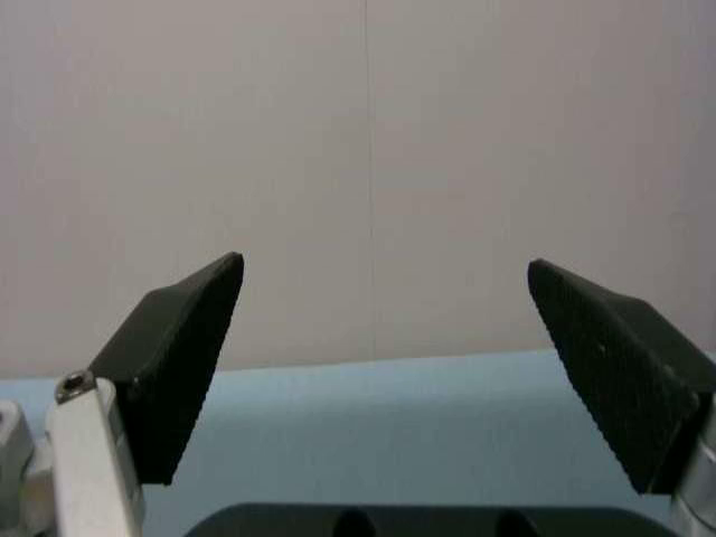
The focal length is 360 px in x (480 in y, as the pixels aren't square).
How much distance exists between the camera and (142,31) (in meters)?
0.627

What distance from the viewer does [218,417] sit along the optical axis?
0.630 meters

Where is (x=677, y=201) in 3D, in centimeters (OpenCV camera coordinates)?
(60.2, -9.7, 66.9)

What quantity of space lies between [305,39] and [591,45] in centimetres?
51.0

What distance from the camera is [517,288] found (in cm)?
69.9

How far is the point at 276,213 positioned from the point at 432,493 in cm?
46.6

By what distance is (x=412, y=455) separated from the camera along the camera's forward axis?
24.37 inches

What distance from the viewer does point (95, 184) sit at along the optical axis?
0.658m

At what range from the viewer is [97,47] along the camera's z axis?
62.7 cm

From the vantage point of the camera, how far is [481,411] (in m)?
0.621

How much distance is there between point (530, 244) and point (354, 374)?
0.382m

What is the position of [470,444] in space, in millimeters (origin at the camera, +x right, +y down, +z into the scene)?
(198, 222, 619)

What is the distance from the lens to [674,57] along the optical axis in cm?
64.3

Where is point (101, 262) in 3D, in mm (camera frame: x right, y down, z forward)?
(-476, -13, 677)

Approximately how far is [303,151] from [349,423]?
370mm

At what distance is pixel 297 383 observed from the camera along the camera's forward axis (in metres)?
0.642

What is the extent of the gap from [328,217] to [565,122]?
45.6cm

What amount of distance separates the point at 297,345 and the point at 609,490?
0.590m
